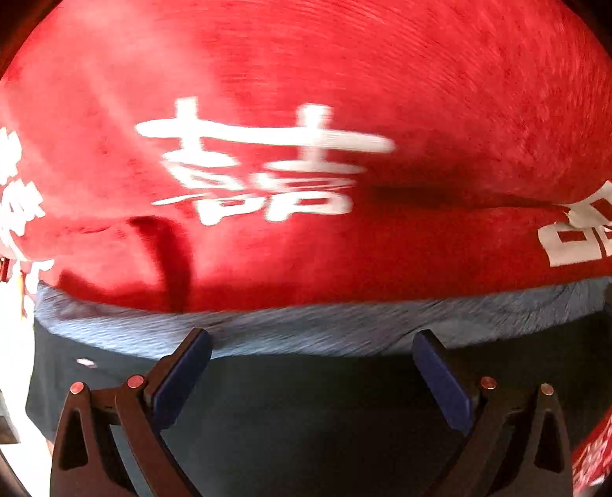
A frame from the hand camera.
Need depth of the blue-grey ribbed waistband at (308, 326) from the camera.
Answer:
12.3 cm
